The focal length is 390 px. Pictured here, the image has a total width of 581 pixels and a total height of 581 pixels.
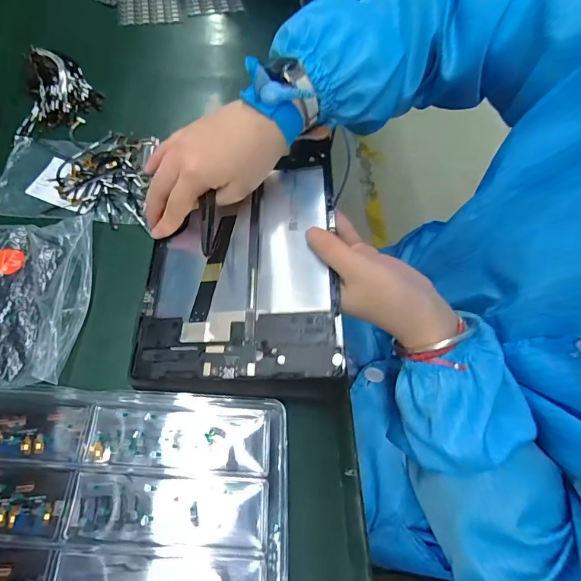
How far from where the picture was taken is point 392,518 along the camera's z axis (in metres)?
0.412

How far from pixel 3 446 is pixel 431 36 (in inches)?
16.65

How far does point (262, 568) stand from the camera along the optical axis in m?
0.234

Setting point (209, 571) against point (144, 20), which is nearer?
point (209, 571)

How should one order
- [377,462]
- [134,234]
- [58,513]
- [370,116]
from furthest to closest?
1. [377,462]
2. [134,234]
3. [370,116]
4. [58,513]

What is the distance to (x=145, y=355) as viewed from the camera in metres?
0.270

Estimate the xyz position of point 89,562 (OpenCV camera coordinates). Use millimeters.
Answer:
(-122, 162, 229)

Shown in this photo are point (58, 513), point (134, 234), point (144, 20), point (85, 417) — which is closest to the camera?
point (58, 513)

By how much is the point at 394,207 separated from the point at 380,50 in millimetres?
1129

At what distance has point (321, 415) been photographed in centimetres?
29.8

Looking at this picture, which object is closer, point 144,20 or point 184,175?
point 184,175

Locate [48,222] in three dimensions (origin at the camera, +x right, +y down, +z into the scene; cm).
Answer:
(-22.9, -6.5, 33.8)

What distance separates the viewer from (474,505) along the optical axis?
0.279 meters

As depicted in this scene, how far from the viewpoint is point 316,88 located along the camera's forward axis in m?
0.275

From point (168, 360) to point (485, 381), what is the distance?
21.2 centimetres

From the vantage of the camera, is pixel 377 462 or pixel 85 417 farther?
pixel 377 462

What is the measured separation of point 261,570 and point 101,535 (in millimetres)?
99

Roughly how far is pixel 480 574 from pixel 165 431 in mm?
231

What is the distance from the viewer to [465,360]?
0.276 m

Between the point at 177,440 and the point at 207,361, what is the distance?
0.057m

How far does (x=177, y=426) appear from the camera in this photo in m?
0.268

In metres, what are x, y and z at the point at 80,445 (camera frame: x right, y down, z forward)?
(-0.147, 0.107, 0.260)

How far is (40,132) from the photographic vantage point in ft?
1.240
